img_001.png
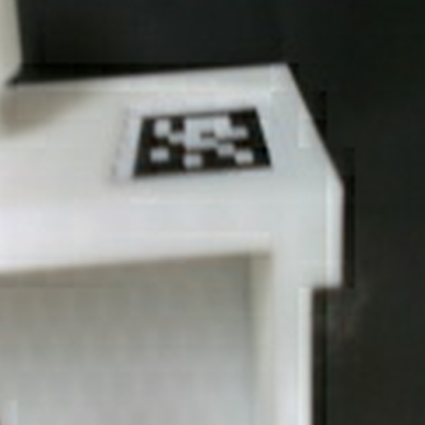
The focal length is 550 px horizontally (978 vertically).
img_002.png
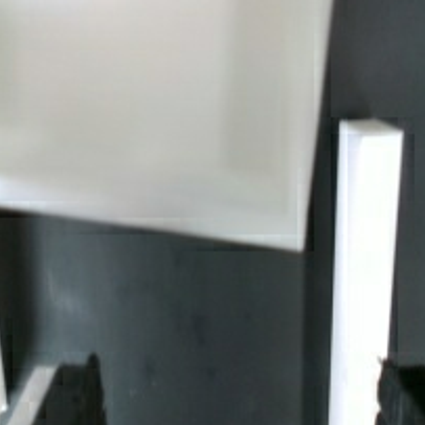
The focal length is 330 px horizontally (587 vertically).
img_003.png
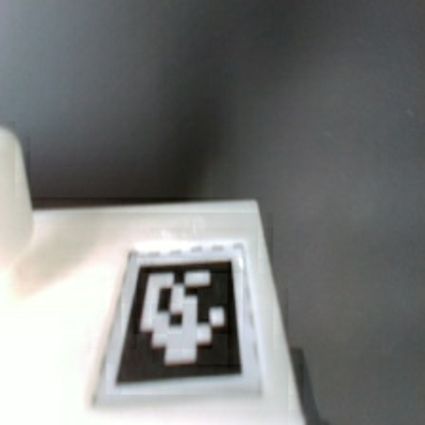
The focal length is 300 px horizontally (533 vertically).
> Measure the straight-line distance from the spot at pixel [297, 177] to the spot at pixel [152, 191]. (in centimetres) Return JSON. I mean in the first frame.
{"estimate_cm": 2}
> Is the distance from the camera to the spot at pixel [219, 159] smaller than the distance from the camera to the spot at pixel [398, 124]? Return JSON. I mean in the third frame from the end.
{"estimate": true}
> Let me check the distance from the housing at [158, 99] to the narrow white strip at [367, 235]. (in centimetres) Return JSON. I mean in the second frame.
{"estimate_cm": 12}
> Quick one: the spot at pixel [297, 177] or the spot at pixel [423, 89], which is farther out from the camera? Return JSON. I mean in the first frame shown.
{"estimate": "spot at pixel [423, 89]"}
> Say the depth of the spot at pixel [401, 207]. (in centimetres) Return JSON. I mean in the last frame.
{"estimate_cm": 13}
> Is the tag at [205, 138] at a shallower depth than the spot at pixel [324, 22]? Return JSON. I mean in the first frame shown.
{"estimate": true}
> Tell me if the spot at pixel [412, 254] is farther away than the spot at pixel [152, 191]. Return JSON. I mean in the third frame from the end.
{"estimate": true}
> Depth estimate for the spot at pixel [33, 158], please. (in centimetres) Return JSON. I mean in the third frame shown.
{"estimate_cm": 11}
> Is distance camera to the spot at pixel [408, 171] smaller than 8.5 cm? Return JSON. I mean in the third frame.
{"estimate": false}
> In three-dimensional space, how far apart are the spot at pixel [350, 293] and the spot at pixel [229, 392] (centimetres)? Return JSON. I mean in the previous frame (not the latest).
{"estimate_cm": 9}
